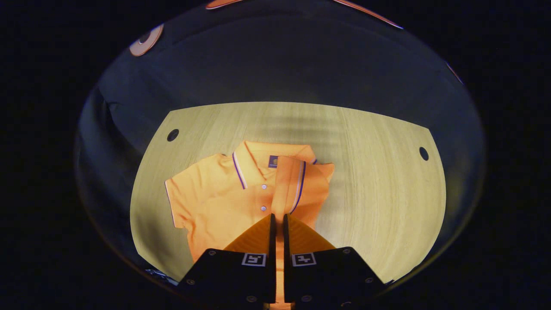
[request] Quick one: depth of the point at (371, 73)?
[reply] 7.9in
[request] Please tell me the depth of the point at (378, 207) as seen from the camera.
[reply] 8.9in
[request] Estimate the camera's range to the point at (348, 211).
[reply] 9.2in
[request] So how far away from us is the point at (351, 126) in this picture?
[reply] 13.1in
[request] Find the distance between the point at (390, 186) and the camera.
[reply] 9.6in
